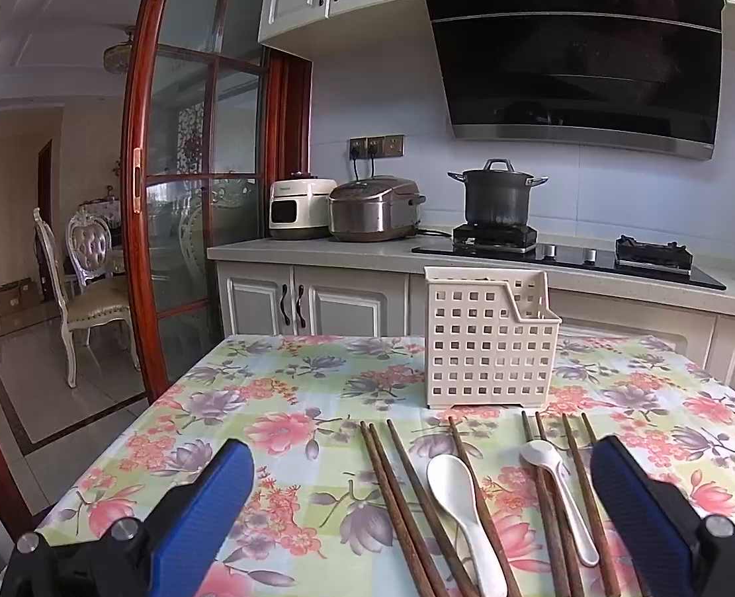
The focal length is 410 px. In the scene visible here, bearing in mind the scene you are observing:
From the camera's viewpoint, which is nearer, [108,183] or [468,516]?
[468,516]

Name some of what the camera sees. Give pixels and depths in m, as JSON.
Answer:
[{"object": "floral tablecloth", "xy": [292, 553], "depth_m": 0.246}, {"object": "wooden chopsticks", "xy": [407, 518], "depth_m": 0.274}, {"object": "lattice basket", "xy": [487, 340], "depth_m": 0.418}]

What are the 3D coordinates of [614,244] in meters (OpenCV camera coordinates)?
(0.820, -0.198, 1.187)

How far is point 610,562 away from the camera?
20.0 centimetres

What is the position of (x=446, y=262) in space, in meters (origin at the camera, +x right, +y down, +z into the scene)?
(0.182, -0.086, 0.940)

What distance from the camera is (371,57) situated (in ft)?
5.084

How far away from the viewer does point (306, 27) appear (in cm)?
129.6

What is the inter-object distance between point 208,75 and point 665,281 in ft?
5.653

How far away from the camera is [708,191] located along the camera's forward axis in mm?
989

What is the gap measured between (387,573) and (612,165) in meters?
1.403

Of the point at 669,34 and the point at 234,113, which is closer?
the point at 669,34

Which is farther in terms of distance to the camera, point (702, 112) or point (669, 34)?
point (702, 112)

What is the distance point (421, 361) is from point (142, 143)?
1226 mm

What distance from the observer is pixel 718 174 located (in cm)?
95.0

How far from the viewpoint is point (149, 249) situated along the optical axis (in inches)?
50.73

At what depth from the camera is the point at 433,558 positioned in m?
0.237

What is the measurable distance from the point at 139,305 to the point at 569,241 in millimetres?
1522

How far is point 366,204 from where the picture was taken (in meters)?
1.279
